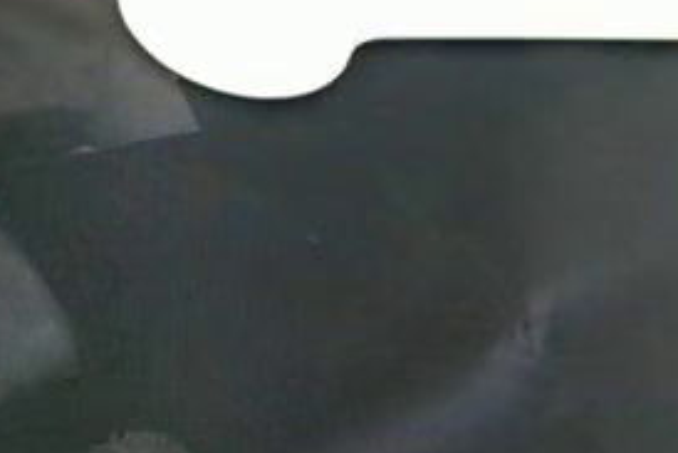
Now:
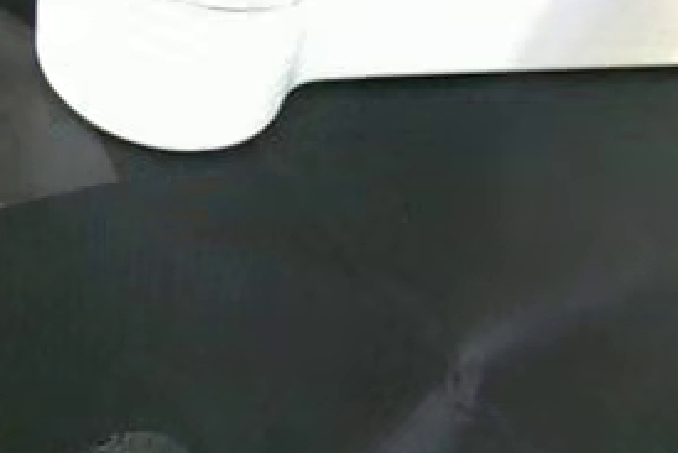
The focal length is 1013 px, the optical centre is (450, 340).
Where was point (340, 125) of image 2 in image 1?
[407, 82]
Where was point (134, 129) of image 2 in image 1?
[211, 77]
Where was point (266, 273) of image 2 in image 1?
[341, 221]
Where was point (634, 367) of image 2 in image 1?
out of view
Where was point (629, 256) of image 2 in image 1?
out of view
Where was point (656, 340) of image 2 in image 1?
out of view
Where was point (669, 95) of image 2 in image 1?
out of view
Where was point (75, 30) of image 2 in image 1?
out of view
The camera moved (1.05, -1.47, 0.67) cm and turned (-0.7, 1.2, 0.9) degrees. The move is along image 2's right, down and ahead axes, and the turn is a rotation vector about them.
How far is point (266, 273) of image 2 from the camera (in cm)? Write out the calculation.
Match in image 1: (341, 221)
Lens distortion: small
With the camera's turn undone = (341, 221) rotated by (0.7, -1.2, -0.9) degrees = (317, 210)
Parallax in y = 210 - 273 = -63 px
Pixels from centre = 210 - 340 = -130 px
Depth = (focal length · move down - pixels from centre · move ahead) / parallax = (1013 · (-1.47) - (-130) · 0.67) / (-63) = (-1489.11 - (-87.1)) / (-63) = -1402.01 / (-63) = 22.3 cm
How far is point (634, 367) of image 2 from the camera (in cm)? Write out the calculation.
Match in image 1: out of view, so can't triangulate
Depth ≈ 24.4 cm
